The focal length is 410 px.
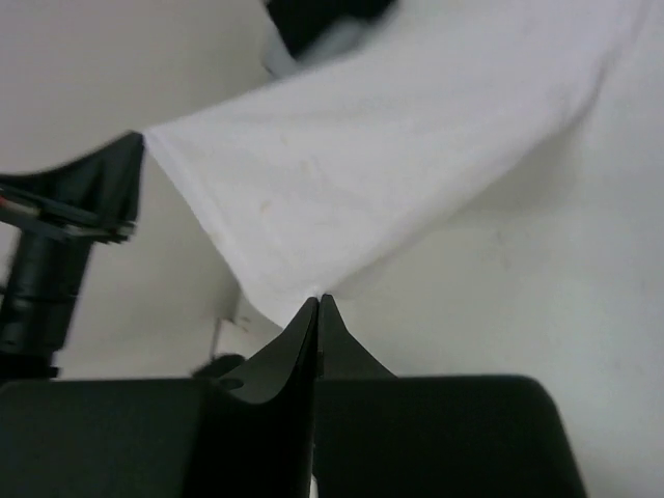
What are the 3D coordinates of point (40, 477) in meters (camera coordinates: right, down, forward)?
(-0.021, 0.017, 0.030)

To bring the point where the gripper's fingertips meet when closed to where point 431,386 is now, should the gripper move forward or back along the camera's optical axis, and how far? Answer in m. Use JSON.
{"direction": "back", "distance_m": 0.116}

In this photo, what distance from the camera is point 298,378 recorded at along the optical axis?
3.18 inches

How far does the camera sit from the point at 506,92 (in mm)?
345

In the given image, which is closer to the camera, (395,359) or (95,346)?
(395,359)

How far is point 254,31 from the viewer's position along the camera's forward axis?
86.5 centimetres

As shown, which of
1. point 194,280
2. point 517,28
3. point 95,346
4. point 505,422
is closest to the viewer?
point 505,422

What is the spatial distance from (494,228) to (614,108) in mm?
128

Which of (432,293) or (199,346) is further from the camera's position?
(199,346)

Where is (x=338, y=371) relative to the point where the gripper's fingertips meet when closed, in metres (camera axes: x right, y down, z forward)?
(0.006, 0.005, -0.068)

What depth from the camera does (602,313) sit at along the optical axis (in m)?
0.294

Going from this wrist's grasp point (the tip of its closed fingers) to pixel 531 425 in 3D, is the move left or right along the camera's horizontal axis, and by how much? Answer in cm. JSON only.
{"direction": "right", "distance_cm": 2.0}

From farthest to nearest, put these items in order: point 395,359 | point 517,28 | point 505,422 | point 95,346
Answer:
point 95,346 → point 395,359 → point 517,28 → point 505,422

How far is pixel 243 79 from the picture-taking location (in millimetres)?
857

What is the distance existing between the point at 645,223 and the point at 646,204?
0.043 ft

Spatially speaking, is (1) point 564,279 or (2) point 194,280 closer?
(1) point 564,279

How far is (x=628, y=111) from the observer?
299 mm

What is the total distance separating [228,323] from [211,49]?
21.32 inches

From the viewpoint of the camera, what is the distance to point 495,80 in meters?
0.355

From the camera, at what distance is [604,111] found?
31.1cm

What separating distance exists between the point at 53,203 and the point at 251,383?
1.092ft

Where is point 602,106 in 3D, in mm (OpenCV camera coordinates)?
(208, -114, 313)

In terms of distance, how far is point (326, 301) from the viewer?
0.458 feet

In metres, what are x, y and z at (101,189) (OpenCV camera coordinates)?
(-0.195, -0.053, 0.339)

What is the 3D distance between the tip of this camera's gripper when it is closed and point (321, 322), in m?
0.032

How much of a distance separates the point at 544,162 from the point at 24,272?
440mm

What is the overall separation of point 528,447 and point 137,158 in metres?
0.379
